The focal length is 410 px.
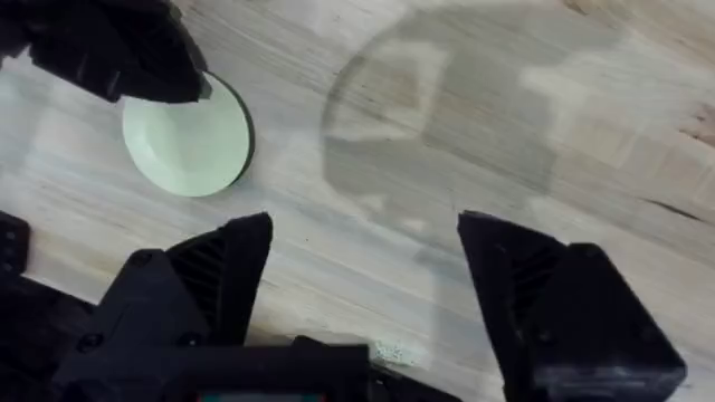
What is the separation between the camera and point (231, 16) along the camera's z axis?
332 millimetres

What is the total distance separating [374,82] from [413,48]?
41 mm

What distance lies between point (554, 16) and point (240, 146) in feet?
0.906

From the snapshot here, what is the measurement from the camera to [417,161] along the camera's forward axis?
36.0 cm

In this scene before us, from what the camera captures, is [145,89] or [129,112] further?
[129,112]

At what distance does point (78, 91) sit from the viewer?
1.202 feet

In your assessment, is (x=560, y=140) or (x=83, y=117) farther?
(x=83, y=117)

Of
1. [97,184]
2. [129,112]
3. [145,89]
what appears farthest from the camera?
[97,184]

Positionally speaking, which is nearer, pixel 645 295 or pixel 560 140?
pixel 560 140

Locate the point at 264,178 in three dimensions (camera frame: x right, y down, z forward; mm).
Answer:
(-91, -16, 379)

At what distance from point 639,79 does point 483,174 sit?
0.455 ft

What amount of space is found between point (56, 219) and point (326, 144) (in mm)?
294

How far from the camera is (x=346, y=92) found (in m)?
0.345

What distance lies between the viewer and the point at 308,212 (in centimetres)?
38.7

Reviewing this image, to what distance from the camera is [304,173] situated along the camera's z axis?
0.374m

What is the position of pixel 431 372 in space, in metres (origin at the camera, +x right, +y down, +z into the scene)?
(0.074, 0.191, 0.438)

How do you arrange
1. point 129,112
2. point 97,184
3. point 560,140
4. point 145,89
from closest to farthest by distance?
point 145,89 < point 560,140 < point 129,112 < point 97,184

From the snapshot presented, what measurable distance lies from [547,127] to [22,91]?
1.529 feet

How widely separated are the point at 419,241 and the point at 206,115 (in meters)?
0.225

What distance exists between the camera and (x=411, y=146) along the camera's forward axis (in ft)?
1.167

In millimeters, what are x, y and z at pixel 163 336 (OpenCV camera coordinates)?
(-54, 39, 111)

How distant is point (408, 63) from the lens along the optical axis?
1.089ft

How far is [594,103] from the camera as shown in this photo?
32.9 cm
